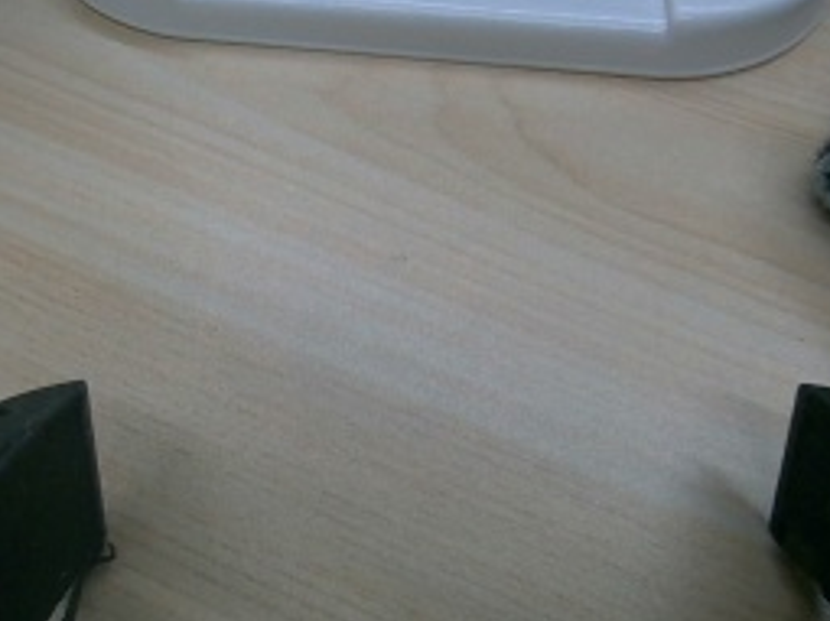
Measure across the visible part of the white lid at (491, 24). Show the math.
Actual size ≈ 13.5 cm
Edge pixels: (128, 24), (812, 24)
Size in the image = 812 - 128 = 684 px
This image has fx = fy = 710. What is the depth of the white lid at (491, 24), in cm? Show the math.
Depth = focal length × actual size / size in the image = 710 × 13.5 / 684 = 14.0 cm
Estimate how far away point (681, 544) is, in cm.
9.7
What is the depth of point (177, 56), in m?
0.141
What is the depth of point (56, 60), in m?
0.141
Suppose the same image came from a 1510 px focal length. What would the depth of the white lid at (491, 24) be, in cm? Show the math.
Depth = focal length × actual size / size in the image = 1510 × 13.5 / 684 = 29.8 cm
